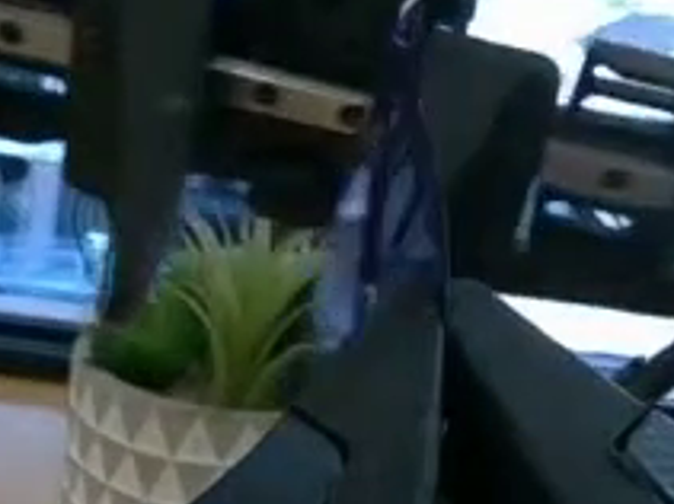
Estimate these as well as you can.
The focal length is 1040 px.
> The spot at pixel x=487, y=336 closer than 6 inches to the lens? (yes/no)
yes
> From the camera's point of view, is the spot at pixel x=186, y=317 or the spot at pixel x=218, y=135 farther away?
The more distant is the spot at pixel x=186, y=317.
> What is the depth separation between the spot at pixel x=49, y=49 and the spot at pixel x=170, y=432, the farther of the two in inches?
Around 5.5 inches, I think.
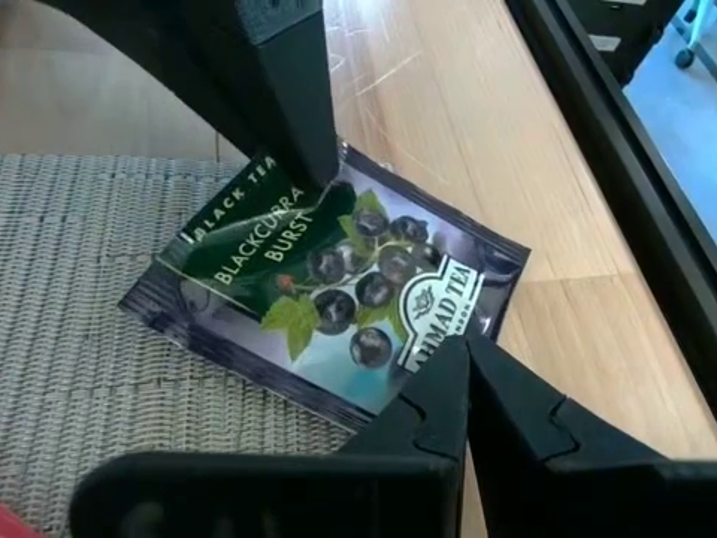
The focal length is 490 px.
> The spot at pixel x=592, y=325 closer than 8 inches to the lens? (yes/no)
yes
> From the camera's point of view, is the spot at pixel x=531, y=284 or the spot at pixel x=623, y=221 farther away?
The more distant is the spot at pixel x=623, y=221.
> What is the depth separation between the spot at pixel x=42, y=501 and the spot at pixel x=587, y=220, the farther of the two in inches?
Around 2.2 inches, I think.
